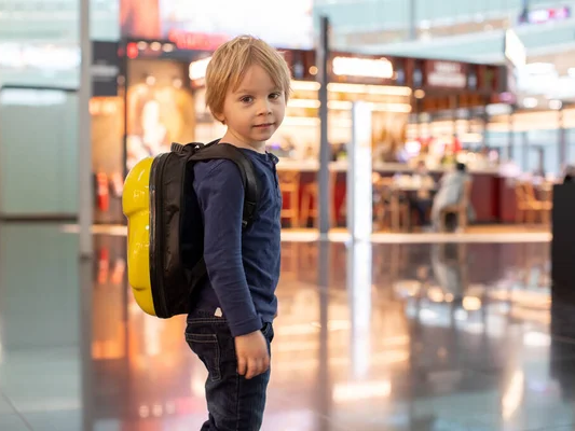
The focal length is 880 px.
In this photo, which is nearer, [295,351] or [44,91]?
[295,351]

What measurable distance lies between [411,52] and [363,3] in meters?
5.87

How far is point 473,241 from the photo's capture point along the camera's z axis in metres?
12.2

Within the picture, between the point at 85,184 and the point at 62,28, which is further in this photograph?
the point at 62,28

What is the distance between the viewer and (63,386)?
10.5 ft

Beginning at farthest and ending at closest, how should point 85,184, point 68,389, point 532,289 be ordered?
point 85,184 → point 532,289 → point 68,389

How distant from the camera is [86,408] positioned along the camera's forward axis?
288 cm

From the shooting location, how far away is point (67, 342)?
409 cm

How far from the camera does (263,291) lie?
1626mm

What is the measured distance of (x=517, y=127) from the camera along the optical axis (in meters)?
25.8

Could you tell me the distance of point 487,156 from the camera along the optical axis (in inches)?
742

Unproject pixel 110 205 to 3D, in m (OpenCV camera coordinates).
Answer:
(-3.25, -0.19, 16.09)

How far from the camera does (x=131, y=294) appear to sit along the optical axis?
18.9ft

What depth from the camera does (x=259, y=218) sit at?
161 centimetres

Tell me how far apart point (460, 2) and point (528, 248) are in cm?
2263

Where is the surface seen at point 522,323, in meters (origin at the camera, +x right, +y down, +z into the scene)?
(1.28, 0.59, 4.80)

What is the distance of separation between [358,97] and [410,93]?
3.82 ft

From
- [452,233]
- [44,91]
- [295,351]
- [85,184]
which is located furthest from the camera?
[44,91]

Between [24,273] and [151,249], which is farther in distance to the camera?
[24,273]

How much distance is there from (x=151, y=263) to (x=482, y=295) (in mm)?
4727

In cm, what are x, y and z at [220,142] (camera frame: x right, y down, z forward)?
(-12, -13, 162)

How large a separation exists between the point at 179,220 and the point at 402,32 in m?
32.3

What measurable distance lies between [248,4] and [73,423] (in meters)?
18.1
